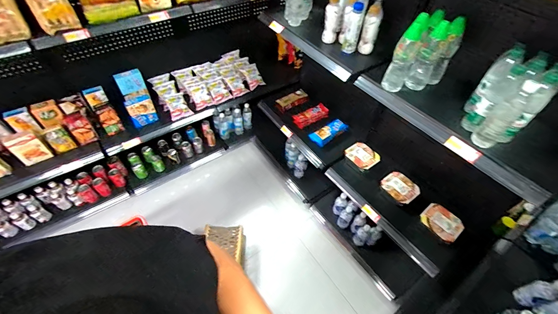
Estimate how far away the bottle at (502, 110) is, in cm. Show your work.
Opposite edges: (535, 80), (476, 146)
Physical size ≈ 25.1 cm
Size in the image = √((535 − 476)² + (146 − 80)²) = 89 px
Focal length ≈ 270 px
Distance = focal length × physical size ÷ size in the image = 270 × 25.1 ÷ 89 = 76.1 cm
